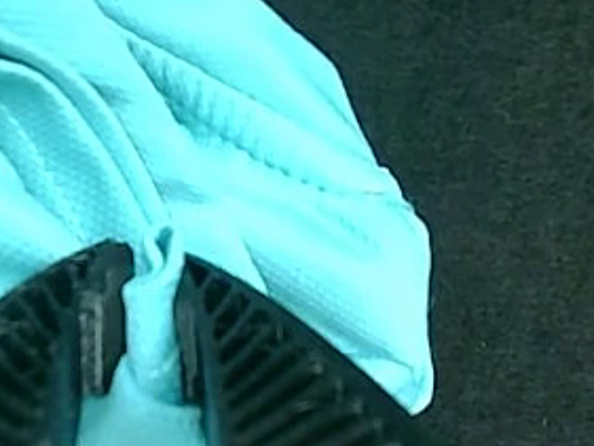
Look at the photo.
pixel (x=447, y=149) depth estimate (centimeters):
17.8
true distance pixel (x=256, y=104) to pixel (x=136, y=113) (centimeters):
1.9
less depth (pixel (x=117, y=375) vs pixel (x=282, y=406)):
pixel (x=282, y=406)
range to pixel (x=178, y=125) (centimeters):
14.6
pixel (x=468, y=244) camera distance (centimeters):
18.6
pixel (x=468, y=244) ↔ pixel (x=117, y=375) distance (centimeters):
8.2
